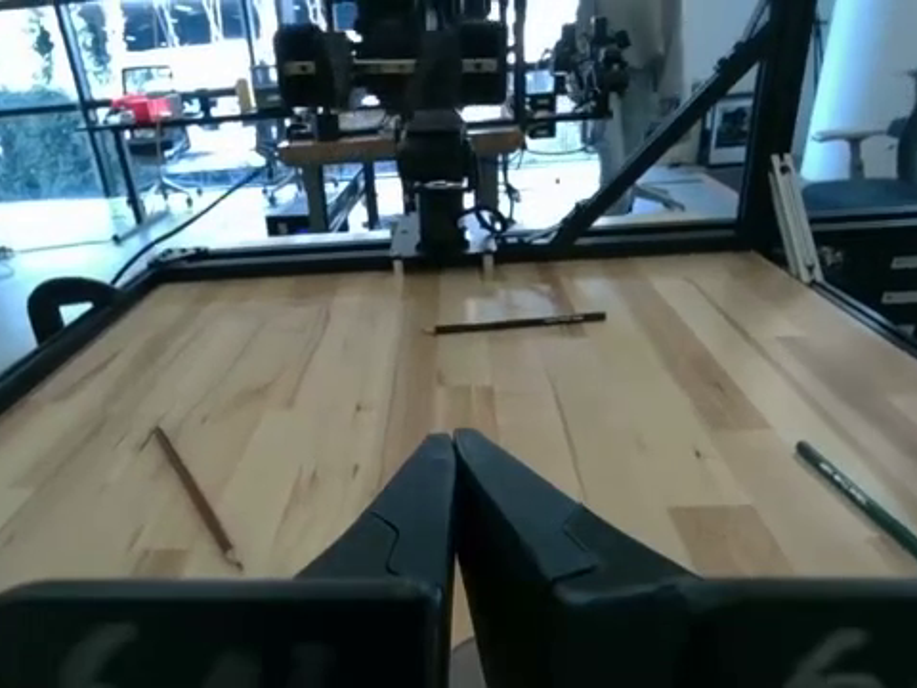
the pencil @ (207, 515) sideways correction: left by 122 mm
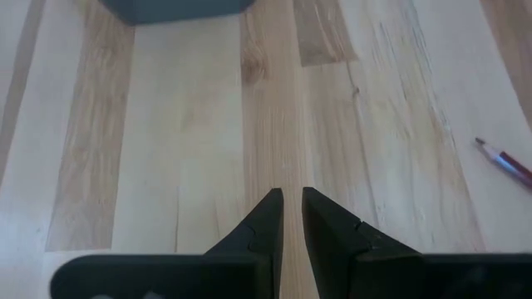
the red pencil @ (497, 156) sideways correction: right by 128 mm
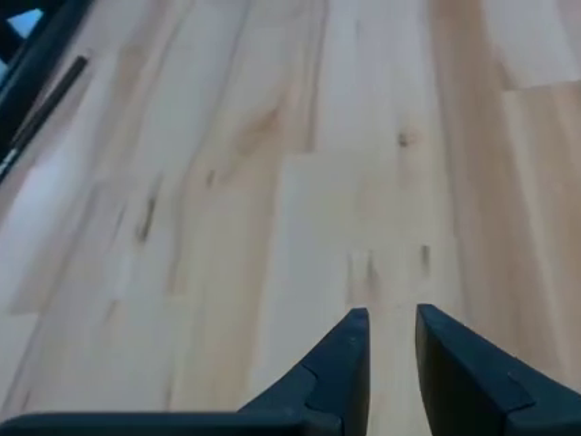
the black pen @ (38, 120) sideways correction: left by 254 mm
